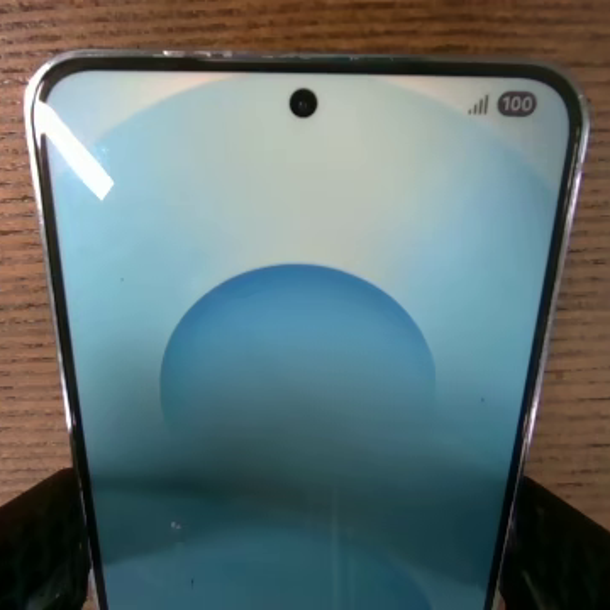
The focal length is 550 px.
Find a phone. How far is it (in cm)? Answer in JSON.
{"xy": [309, 204], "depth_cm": 7.3}
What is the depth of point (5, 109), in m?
0.077
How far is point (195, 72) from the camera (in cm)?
6.8
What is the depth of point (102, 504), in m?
0.089
